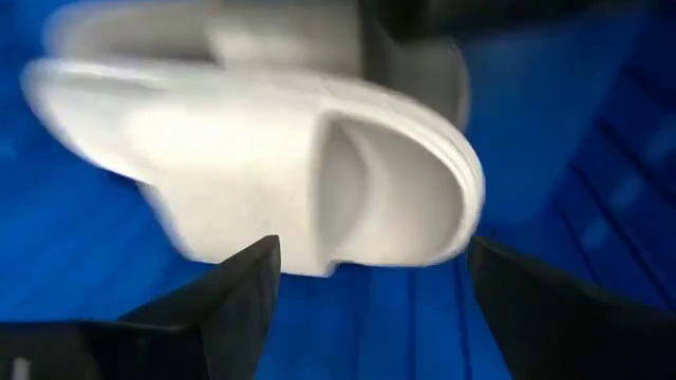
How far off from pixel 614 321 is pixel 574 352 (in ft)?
0.035

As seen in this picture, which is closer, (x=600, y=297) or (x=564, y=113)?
(x=600, y=297)

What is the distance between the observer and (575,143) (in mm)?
226

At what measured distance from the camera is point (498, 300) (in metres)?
0.087

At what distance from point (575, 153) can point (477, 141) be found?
0.065 m

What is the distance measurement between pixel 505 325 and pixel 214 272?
0.233 ft

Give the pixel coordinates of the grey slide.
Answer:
[296, 168]

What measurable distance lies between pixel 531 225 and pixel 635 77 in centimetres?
11.8

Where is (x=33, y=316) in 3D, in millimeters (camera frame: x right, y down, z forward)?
(-176, 71, 192)

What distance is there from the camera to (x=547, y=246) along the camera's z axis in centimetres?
24.1

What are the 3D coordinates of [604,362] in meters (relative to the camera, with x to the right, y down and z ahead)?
(0.043, 0.029, 0.057)

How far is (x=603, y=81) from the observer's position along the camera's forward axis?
20.0 cm

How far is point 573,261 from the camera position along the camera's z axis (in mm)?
222

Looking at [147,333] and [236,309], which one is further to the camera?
[236,309]

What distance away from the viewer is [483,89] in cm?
21.2

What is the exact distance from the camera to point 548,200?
0.256m

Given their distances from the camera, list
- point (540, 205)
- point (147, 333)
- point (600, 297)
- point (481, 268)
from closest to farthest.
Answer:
point (147, 333), point (600, 297), point (481, 268), point (540, 205)

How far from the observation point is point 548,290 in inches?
2.74
